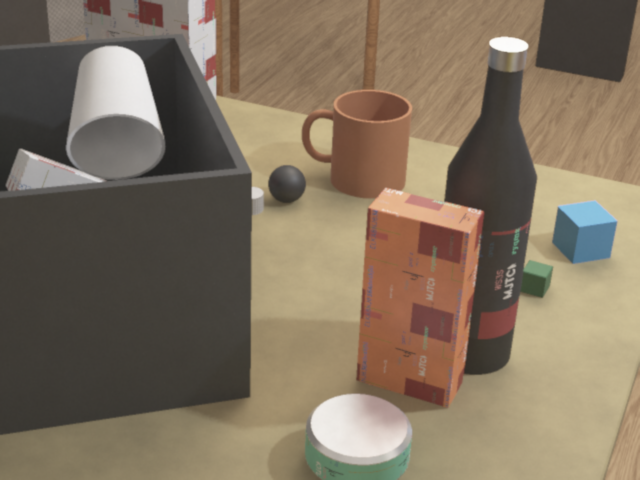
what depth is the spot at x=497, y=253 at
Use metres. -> 0.971 m
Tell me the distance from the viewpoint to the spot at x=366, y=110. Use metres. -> 1.348 m
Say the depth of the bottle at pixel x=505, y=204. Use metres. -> 0.947 m
